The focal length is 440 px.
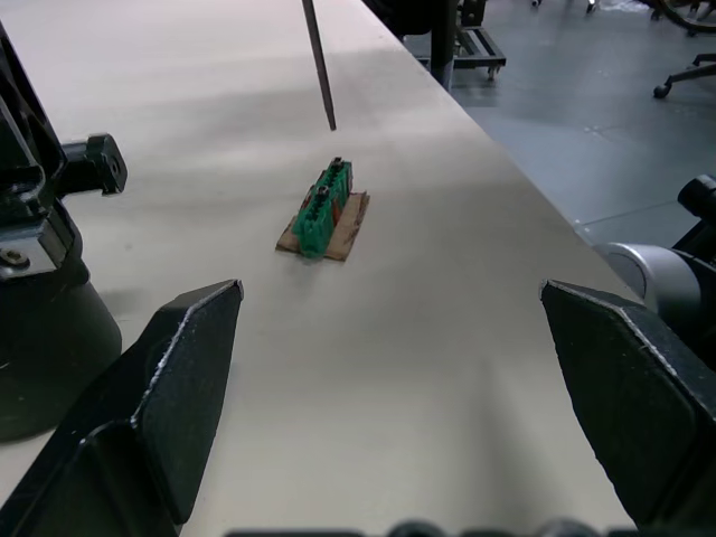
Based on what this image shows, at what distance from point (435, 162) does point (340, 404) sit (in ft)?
0.461

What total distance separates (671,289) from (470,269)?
19.9 centimetres

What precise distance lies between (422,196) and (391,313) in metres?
0.073

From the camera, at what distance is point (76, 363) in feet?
0.366

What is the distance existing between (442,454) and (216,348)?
65mm

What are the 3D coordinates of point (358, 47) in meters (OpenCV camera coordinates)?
(0.002, -0.179, 0.353)

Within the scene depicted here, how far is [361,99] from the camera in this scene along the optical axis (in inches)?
11.05

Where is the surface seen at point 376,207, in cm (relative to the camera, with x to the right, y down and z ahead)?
(0.9, -2.7, 19.4)

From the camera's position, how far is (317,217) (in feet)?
0.529

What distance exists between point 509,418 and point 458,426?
0.014 metres

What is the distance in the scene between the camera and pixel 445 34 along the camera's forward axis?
813mm

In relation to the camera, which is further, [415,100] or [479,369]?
[415,100]

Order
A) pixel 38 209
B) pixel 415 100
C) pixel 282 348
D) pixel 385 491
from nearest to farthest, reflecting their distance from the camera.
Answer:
1. pixel 38 209
2. pixel 385 491
3. pixel 282 348
4. pixel 415 100

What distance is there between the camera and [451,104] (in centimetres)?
26.7

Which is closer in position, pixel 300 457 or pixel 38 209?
pixel 38 209

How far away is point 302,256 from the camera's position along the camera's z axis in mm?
171

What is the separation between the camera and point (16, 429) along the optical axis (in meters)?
0.114

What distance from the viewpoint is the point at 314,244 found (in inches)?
6.38

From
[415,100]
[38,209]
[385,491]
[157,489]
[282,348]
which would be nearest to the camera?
[157,489]

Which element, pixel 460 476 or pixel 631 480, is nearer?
pixel 631 480

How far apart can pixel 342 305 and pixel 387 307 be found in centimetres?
1.5

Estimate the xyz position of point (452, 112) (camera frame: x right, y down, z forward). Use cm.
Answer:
(5.7, -9.2, 26.0)

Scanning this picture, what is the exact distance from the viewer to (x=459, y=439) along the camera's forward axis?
11.5cm
